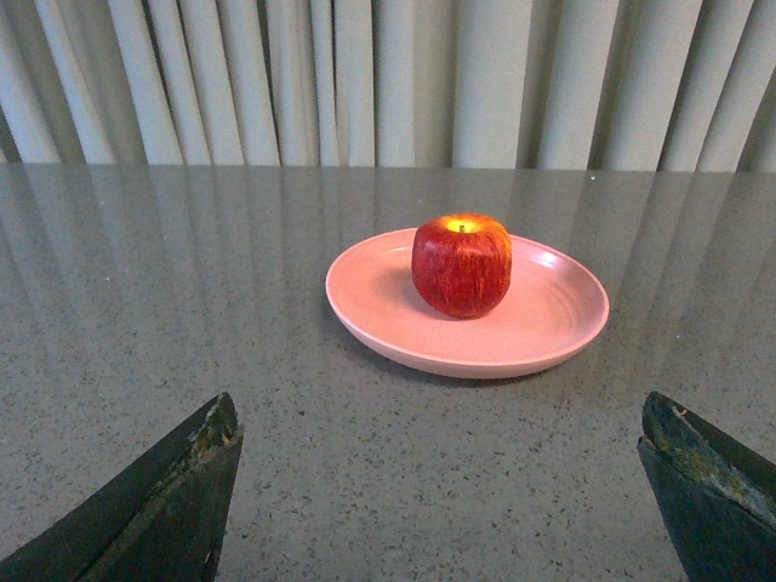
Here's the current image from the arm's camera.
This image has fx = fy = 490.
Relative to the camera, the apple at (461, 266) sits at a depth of 31 cm.
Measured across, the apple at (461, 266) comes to 7 cm.
